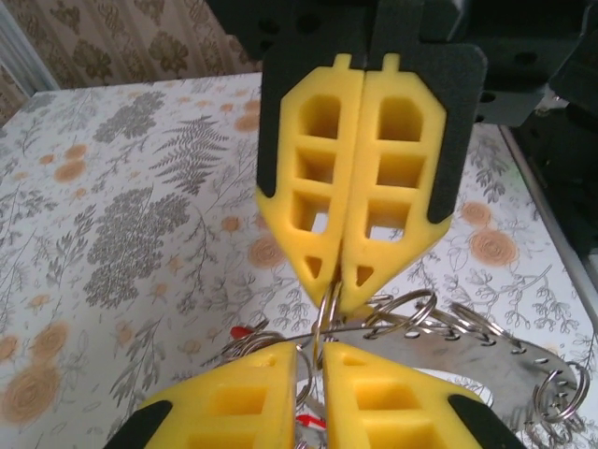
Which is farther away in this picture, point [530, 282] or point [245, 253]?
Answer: I think point [245, 253].
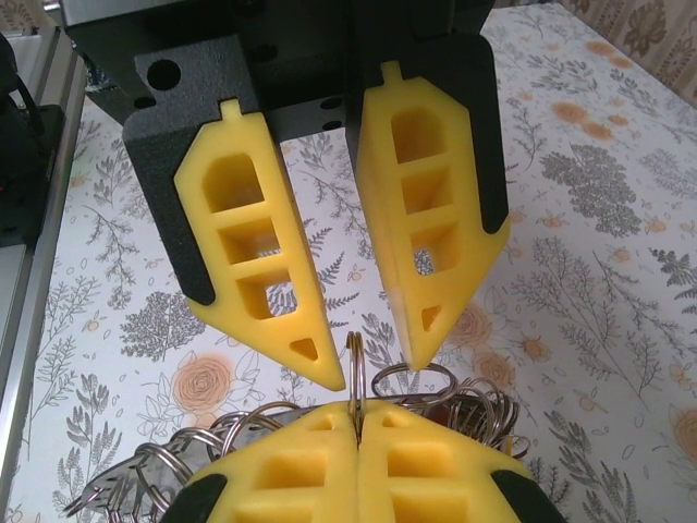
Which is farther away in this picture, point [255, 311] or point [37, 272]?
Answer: I think point [37, 272].
